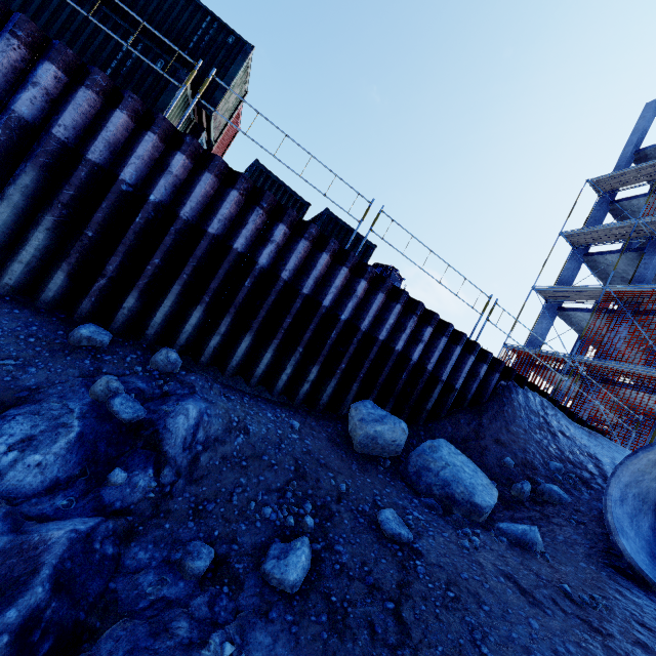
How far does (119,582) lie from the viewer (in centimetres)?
273

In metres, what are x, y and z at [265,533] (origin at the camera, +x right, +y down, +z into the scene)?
(-0.68, 2.25, 3.60)

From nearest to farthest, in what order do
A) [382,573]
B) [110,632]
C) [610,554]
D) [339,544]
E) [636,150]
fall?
[110,632] < [382,573] < [339,544] < [610,554] < [636,150]

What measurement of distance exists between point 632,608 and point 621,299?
16.7 meters

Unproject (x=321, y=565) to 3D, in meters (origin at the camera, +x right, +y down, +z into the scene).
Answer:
(-0.07, 2.45, 3.38)

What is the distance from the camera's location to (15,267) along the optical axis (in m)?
4.91

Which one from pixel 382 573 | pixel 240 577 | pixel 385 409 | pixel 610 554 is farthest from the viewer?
pixel 385 409

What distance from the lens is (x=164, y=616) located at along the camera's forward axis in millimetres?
2545

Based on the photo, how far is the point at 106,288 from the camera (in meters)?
5.38

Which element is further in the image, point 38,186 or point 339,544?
point 38,186

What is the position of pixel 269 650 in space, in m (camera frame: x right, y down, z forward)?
(-0.46, 2.50, 2.55)

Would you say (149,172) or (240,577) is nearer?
(240,577)

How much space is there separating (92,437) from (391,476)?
14.1ft

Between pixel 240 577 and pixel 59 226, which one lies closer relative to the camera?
pixel 240 577

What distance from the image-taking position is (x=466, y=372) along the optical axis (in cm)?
816

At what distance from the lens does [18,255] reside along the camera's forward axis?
16.2 ft

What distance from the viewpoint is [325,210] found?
11898mm

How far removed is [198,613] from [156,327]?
4.24 metres

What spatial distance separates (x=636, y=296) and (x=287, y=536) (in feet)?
66.5

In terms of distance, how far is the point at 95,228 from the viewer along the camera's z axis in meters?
5.21

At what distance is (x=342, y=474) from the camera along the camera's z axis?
16.4 ft

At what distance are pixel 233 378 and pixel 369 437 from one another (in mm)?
2735

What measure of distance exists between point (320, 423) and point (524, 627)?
12.9 feet
